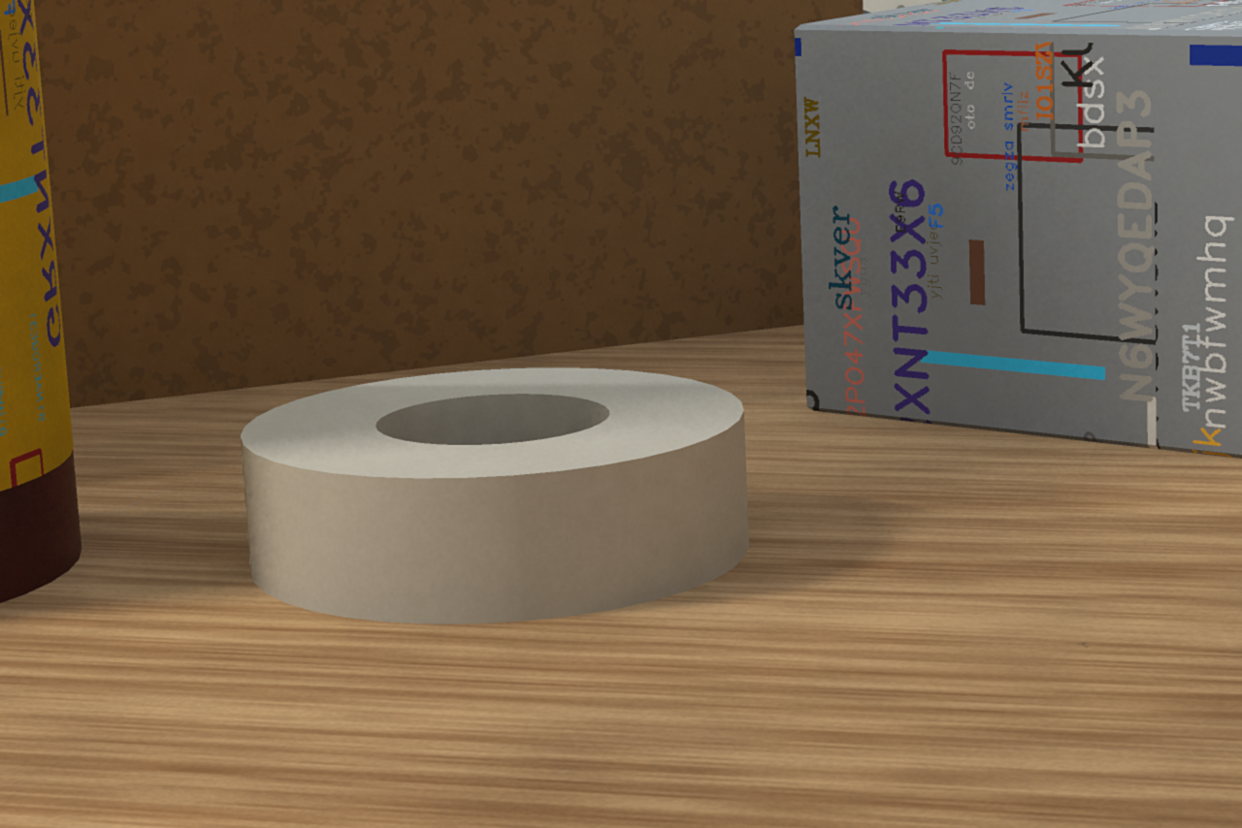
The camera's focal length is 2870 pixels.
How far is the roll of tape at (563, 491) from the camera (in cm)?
38.4
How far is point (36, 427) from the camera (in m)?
0.387
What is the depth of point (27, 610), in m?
0.379
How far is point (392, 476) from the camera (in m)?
0.361
